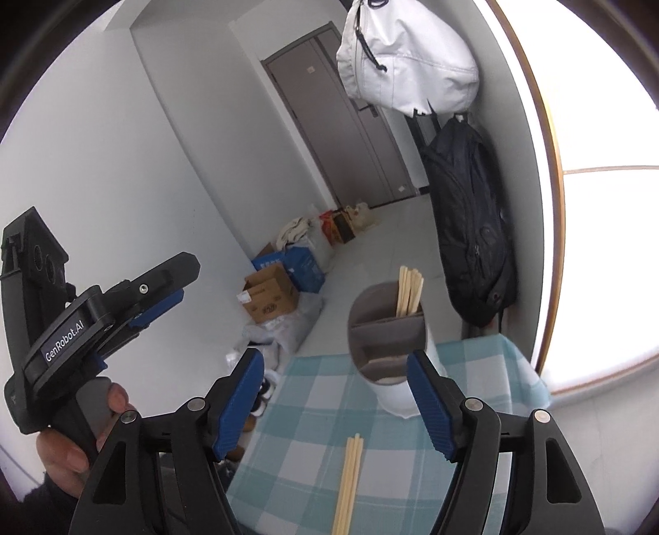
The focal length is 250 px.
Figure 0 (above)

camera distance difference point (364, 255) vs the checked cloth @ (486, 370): 1.434 metres.
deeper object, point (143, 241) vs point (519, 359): Point (143, 241).
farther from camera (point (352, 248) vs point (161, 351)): Point (352, 248).
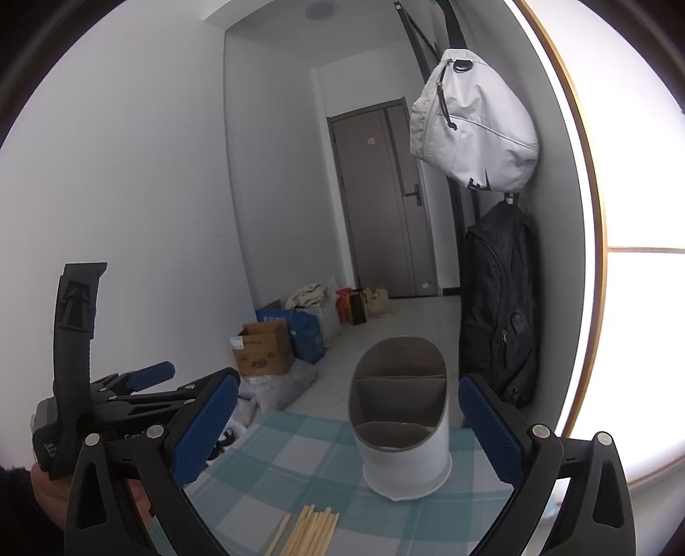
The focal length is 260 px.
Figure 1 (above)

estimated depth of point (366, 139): 2.306 metres.
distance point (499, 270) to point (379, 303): 1.768 metres.
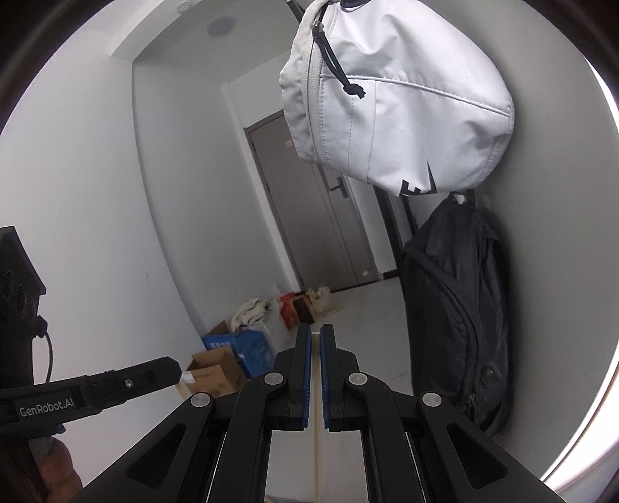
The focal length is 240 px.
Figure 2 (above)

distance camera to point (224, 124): 2.011 metres.
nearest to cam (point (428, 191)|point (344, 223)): Point (428, 191).
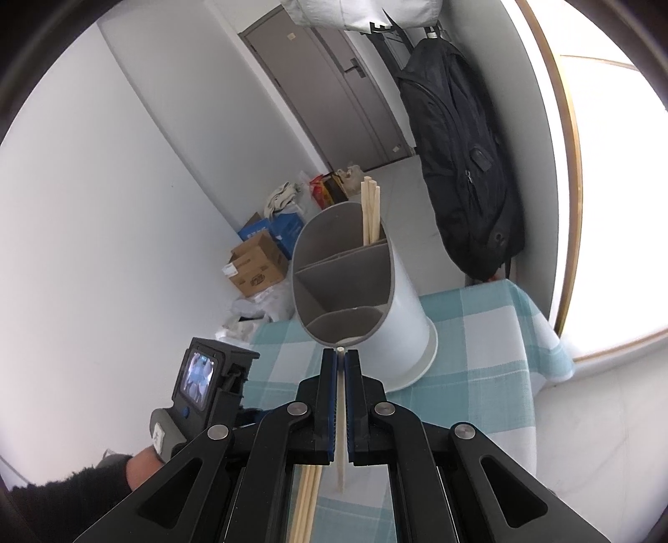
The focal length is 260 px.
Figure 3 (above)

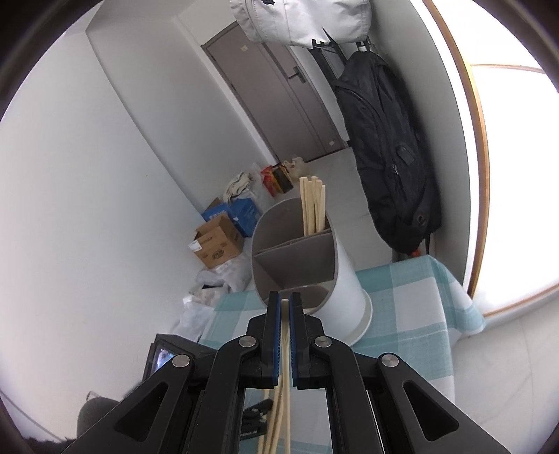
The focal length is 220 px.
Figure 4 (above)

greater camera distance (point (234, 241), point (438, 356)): Point (234, 241).
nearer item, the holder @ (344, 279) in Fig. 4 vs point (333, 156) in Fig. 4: The holder @ (344, 279) in Fig. 4.
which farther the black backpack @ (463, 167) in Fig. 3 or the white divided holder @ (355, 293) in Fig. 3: The black backpack.
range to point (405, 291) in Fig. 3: 0.213 metres.
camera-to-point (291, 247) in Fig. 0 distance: 1.604 metres.
